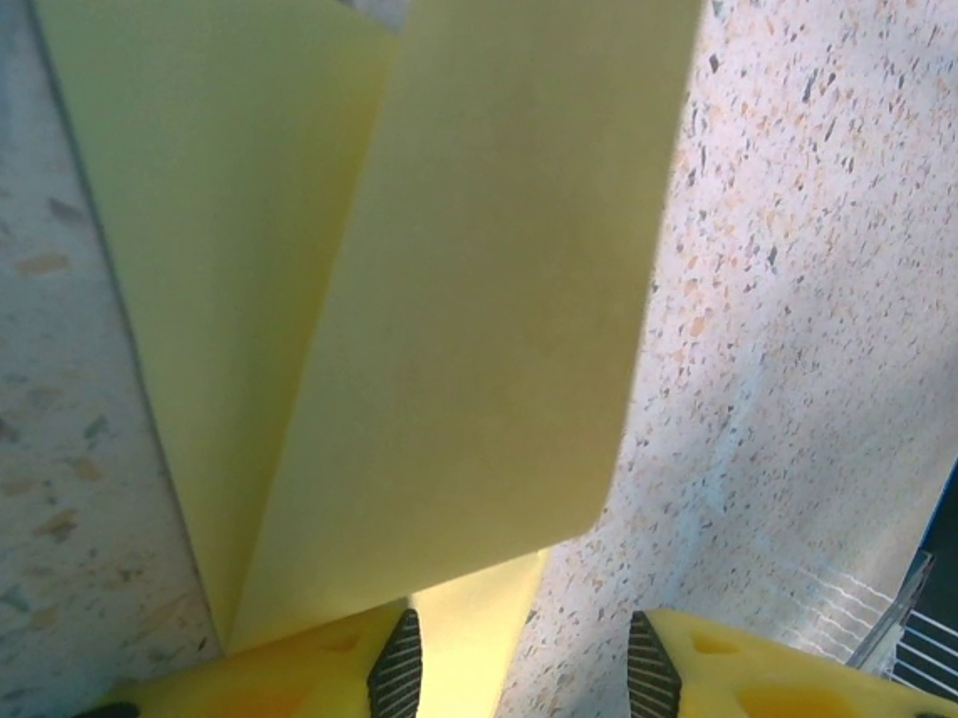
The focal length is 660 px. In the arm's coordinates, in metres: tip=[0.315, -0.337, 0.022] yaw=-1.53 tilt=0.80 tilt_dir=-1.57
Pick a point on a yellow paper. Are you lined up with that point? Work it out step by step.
Yellow paper: at (458, 411)
Going straight down, the gripper lands at: (464, 592)
Gap right in the image ≈ 0.000 m
Gap up in the image ≈ 0.033 m
Image right, in the arm's axes = (cos(yaw), sin(yaw)) = (cos(-1.53), sin(-1.53)) = (0.041, -0.999)
Image up, in the arm's axes = (-sin(yaw), cos(yaw)) = (0.999, 0.041)
Move = gap right × image right + gap up × image up = 0.000 × (0.041, -0.999) + 0.033 × (0.999, 0.041) = (0.033, 0.001) m
Goal = tip + move = (0.315, -0.337) + (0.033, 0.001) = (0.348, -0.336) m
Length of the move = √(0.033² + 0.001²) = 0.033 m
Lined up (within 0.02 m)? 0.033 ≥ 0.02, so no
